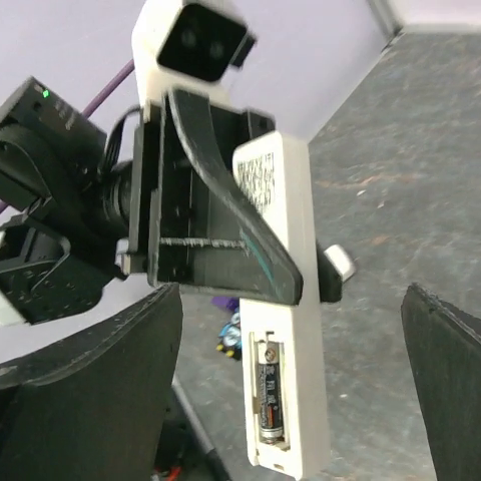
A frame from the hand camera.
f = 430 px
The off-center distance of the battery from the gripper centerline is 9 millimeters to the left.
